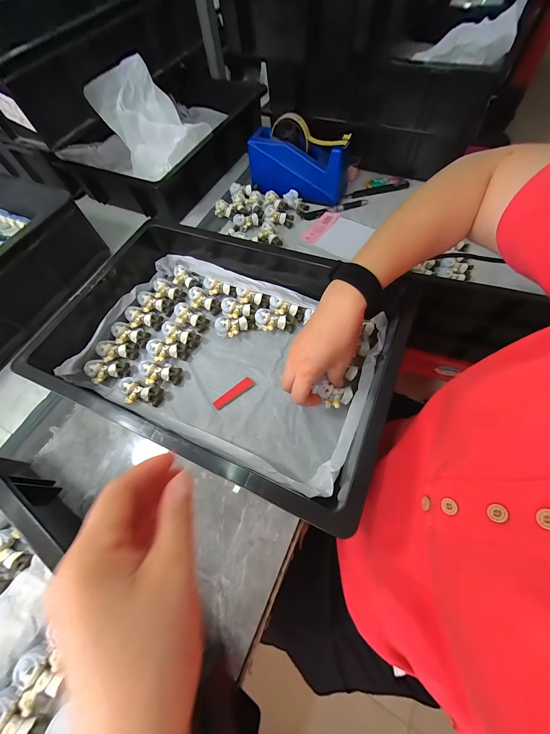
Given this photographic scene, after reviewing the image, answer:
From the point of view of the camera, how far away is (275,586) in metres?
0.282

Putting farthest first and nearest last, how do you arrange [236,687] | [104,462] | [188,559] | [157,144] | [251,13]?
[157,144]
[251,13]
[104,462]
[236,687]
[188,559]

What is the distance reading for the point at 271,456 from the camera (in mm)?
332

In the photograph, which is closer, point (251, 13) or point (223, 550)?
point (223, 550)

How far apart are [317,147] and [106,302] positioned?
0.468m

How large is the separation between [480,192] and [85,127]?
0.698 m

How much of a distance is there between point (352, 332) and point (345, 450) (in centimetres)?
13.8

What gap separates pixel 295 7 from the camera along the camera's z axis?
383mm

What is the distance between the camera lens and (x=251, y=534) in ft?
0.986

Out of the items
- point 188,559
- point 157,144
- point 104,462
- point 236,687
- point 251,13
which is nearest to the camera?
point 188,559

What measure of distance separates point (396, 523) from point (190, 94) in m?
1.008

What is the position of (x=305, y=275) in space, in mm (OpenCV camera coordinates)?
(50, -152, 435)

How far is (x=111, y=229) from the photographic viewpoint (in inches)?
23.32

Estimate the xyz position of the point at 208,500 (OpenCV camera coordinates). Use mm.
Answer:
(-81, 163, 318)

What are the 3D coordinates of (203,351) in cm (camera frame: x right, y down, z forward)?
(-11.3, -2.4, 41.4)

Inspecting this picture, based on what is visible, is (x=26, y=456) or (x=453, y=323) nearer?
(x=26, y=456)

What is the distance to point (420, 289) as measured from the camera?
1.614 feet

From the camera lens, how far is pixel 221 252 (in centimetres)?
48.7

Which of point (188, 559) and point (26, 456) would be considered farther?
point (26, 456)

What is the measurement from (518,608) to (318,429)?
22.2 cm

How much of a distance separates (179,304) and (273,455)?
28.1 centimetres

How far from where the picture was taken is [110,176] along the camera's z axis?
0.534m

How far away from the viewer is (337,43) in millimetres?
418
